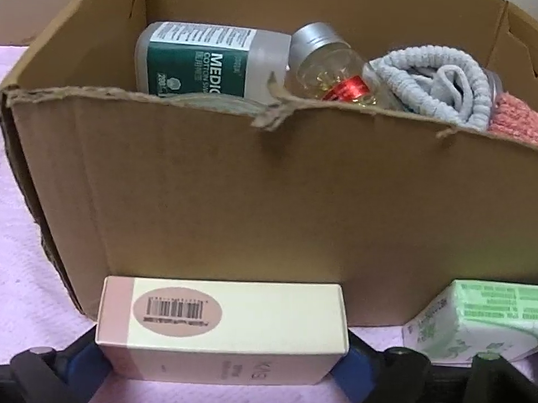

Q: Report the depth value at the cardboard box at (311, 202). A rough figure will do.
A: 4 in
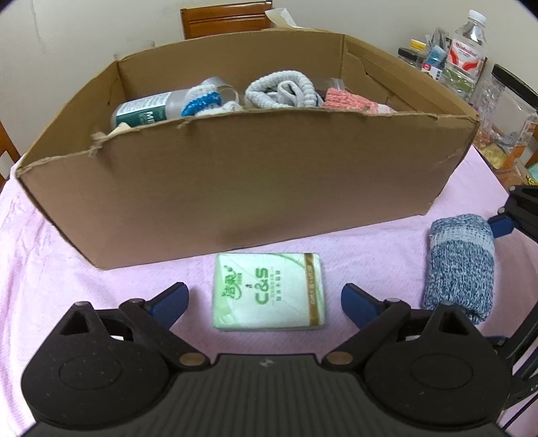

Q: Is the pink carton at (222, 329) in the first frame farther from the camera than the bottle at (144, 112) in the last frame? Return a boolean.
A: false
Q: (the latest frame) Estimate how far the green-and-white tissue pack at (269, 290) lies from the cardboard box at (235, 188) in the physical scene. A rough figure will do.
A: 2 in
